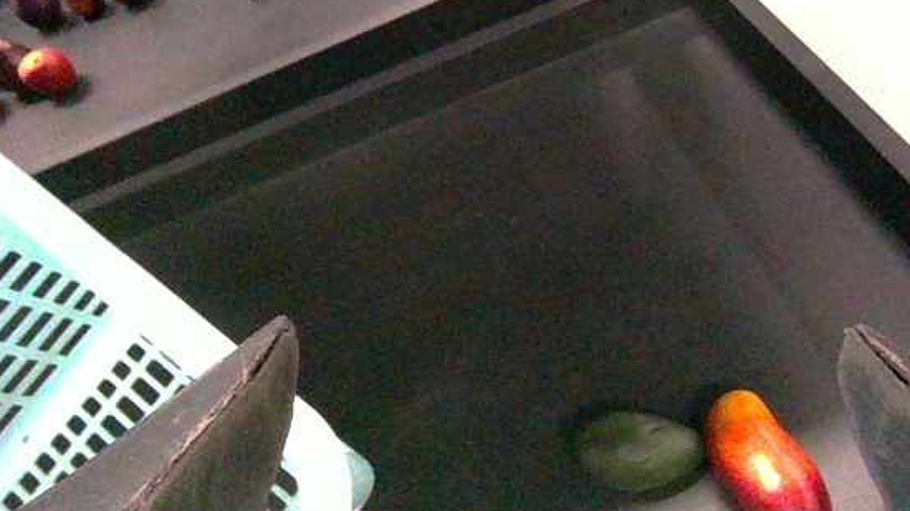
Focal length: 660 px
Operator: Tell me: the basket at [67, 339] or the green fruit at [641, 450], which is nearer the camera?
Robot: basket
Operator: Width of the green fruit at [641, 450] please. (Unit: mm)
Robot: 60
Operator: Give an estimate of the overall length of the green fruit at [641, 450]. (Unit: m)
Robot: 0.101
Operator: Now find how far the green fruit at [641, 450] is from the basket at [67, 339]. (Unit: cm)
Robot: 40.1
